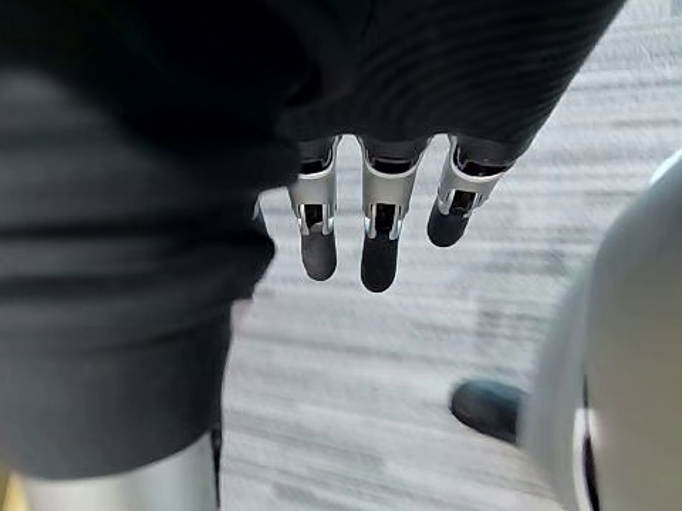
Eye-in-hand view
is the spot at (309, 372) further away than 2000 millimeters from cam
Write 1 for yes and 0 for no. 0
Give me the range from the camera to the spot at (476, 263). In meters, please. 0.581 meters.
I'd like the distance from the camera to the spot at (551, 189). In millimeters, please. 571 millimeters.
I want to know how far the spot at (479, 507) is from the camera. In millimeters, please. 497 millimeters.
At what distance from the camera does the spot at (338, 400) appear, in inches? 23.7 inches.
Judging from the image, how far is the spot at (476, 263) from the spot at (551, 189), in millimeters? 134 millimeters.
